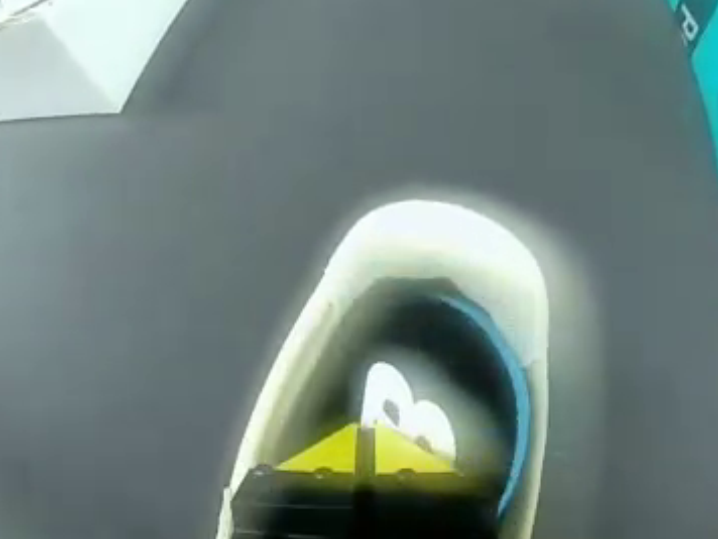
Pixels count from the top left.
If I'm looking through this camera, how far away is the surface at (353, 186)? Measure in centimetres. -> 20.9 cm from the camera.
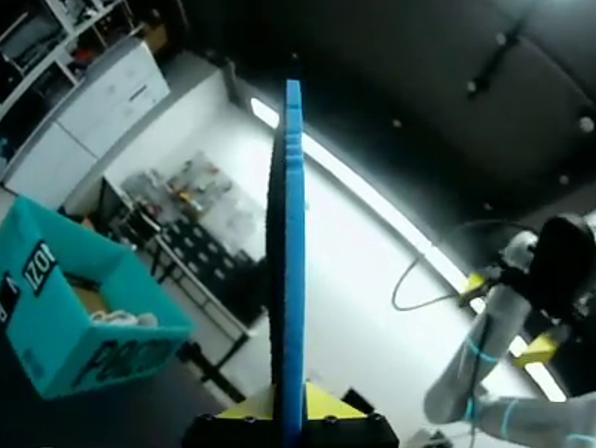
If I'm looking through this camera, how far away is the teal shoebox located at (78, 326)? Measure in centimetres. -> 29.8 cm from the camera.
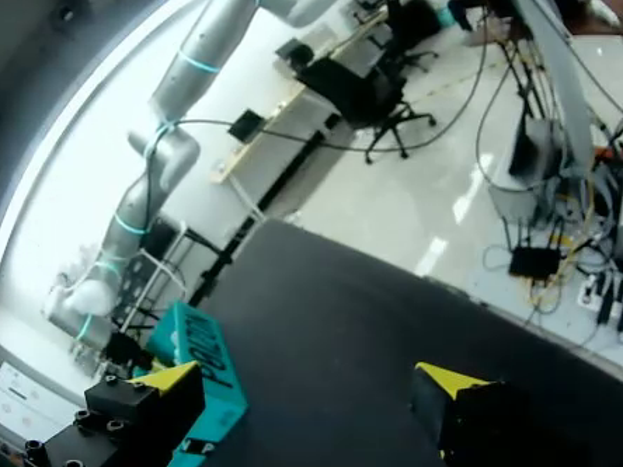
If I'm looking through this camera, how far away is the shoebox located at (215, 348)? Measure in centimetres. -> 68.0 cm from the camera.
